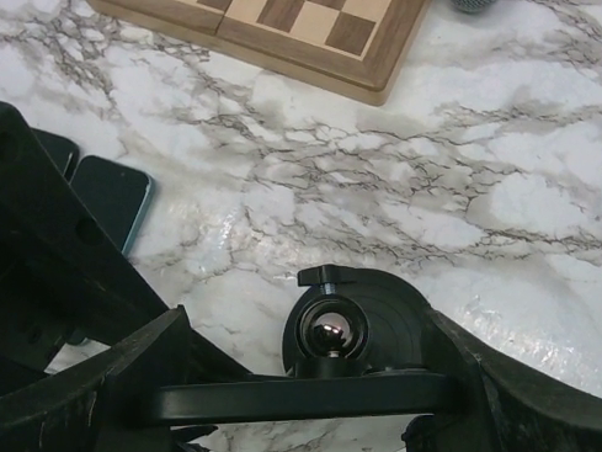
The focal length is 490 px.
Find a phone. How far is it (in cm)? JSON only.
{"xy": [299, 397], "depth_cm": 9.4}
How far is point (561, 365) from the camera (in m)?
0.325
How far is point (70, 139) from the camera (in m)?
0.401
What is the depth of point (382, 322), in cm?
33.4
